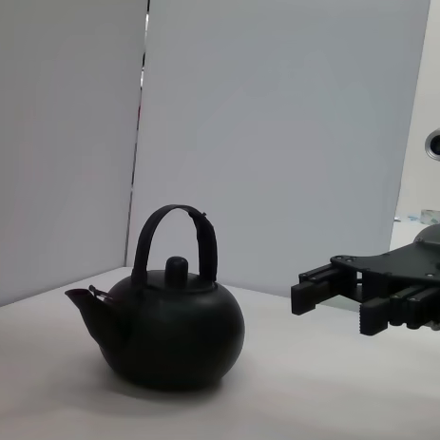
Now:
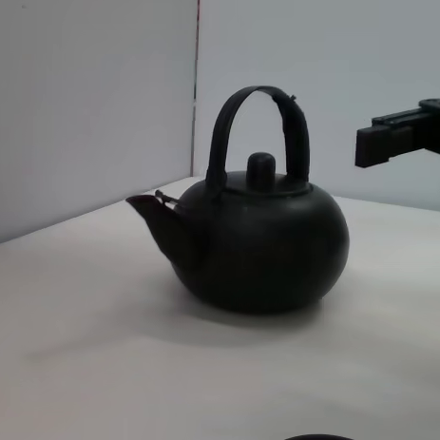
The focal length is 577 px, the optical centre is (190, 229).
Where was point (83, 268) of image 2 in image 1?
[22, 348]
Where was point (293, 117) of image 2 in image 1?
[205, 229]
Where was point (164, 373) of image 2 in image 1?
[86, 438]
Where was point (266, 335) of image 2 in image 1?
[174, 409]
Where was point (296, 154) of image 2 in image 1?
[207, 259]
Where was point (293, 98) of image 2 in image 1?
[204, 214]
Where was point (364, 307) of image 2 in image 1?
[257, 387]
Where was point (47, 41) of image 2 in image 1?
[6, 152]
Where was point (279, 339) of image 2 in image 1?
[184, 412]
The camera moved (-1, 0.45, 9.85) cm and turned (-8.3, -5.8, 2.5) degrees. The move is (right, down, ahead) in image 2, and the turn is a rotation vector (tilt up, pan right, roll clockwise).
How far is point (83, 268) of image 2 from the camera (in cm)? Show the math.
Same point in image 1: (22, 348)
Lens distortion: small
With the camera's turn undone = (22, 348) rotated by (8.3, 5.8, -2.5) degrees = (90, 267)
Parallax in x = 90 - 83 = 7 px, too small to triangulate
Depth ~ 48.8 cm
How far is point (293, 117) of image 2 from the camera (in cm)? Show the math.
Same point in image 1: (205, 229)
Lens distortion: small
With the camera's turn undone = (205, 229) rotated by (8.3, 5.8, -2.5) degrees = (263, 142)
Parallax in x = 263 - 293 = -30 px
Pixels from centre = 263 - 190 = 73 px
Depth = (focal length * move right - pixels from centre * move ahead) / parallax = (577 * (-1) - 73 * 9.85) / (-30) = (-577 - 719.05) / (-30) = -1296.05 / (-30) = 43.2 cm
